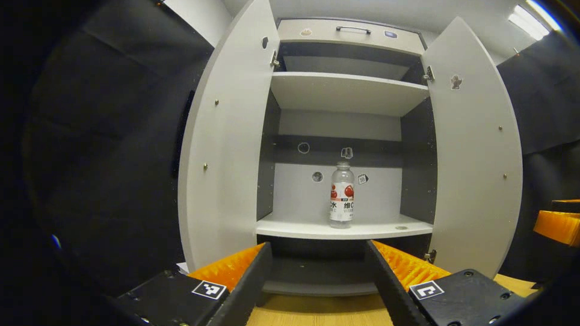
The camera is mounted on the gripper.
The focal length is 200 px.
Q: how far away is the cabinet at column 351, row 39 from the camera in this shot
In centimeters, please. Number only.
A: 43.4
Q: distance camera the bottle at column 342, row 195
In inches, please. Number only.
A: 17.2
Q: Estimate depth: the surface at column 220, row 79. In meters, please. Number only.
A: 0.219
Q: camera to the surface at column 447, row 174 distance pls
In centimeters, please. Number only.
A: 32.8
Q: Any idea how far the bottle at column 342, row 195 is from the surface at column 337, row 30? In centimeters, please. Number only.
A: 54.8
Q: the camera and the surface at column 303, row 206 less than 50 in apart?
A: yes
